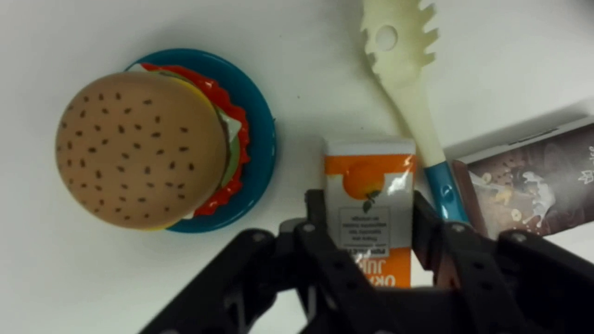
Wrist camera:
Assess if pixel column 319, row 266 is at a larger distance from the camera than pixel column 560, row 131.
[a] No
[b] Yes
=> a
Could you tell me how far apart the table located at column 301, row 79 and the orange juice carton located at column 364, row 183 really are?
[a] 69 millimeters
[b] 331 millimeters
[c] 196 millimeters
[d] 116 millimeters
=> a
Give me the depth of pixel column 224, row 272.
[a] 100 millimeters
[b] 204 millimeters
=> a
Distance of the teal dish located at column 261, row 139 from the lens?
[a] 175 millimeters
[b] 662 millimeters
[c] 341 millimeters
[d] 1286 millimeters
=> a
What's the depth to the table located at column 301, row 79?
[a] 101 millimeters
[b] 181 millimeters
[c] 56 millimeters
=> b
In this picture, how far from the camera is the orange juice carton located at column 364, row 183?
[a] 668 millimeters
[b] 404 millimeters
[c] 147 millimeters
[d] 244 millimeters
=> c
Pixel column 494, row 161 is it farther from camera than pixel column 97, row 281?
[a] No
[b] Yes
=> a
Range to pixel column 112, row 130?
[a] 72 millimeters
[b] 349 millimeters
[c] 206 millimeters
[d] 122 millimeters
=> d
